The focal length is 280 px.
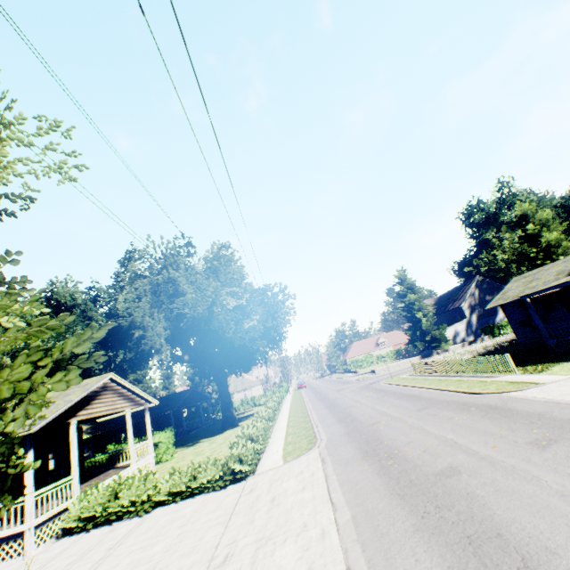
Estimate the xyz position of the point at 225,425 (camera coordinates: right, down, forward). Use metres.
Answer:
(-6.59, 15.60, 31.69)

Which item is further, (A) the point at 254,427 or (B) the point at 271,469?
(A) the point at 254,427

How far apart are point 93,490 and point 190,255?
1056 inches

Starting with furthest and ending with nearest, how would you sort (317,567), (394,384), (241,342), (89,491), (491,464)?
(394,384)
(241,342)
(89,491)
(491,464)
(317,567)

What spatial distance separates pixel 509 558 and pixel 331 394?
3204cm

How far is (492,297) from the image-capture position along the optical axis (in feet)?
173

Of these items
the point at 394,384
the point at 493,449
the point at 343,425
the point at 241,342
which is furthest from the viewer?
the point at 394,384

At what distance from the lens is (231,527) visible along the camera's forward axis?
333 inches

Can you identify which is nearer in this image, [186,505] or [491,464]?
[491,464]

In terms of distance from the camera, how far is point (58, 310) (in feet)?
149

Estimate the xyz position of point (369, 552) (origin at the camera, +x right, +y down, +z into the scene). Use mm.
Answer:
(1675, 5326, 5672)

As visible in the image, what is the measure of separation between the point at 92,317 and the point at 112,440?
46.2 ft

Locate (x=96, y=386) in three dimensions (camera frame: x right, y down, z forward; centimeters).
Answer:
(-1056, 567, 1598)

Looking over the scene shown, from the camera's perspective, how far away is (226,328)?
25.3 metres

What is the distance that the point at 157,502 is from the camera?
1293cm

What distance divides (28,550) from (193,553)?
8429mm

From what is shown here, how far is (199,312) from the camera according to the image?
932 inches

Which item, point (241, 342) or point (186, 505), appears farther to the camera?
point (241, 342)

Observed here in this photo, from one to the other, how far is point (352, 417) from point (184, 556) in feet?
43.9

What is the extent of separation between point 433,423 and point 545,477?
21.1 ft

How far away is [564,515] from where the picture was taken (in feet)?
17.0

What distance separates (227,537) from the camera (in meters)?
7.94

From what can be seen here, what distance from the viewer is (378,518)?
6.72 m
